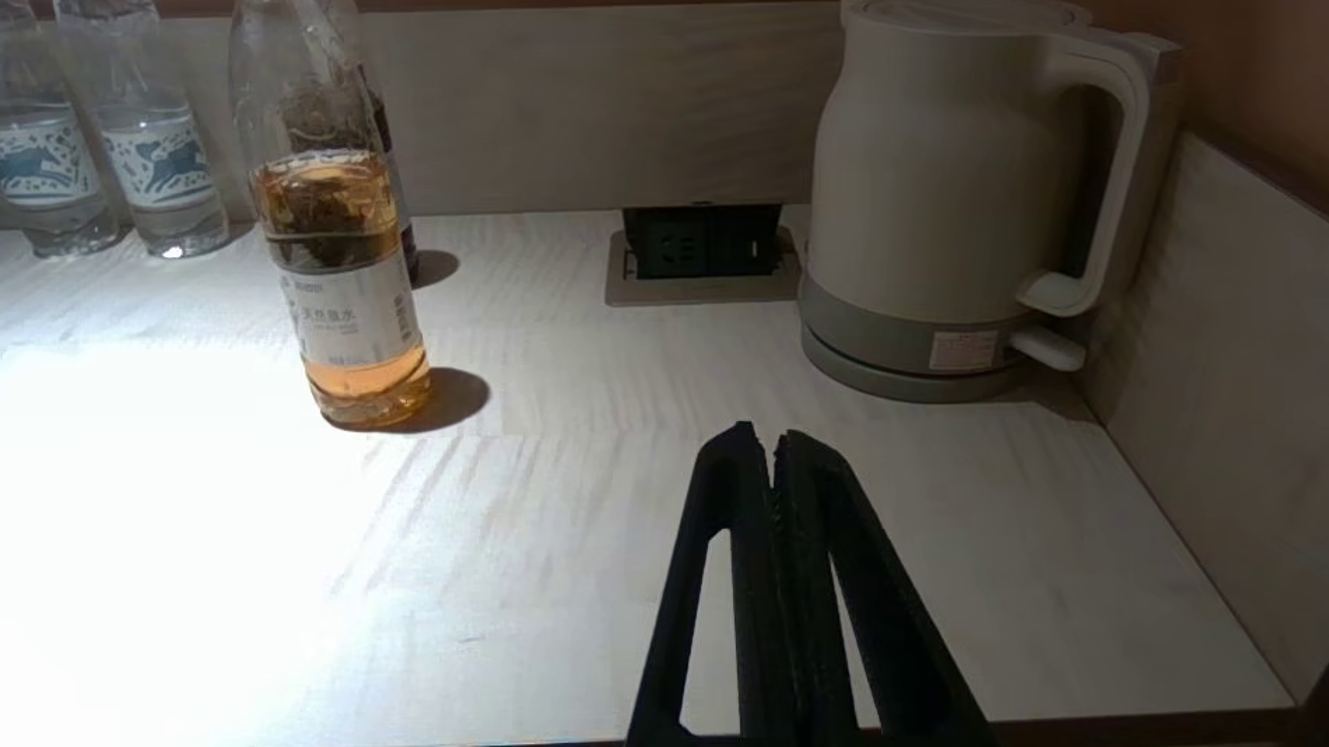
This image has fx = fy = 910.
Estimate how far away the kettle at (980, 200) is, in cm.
45.5
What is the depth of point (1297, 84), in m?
0.35
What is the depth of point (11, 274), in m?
0.66
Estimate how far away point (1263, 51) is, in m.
0.36
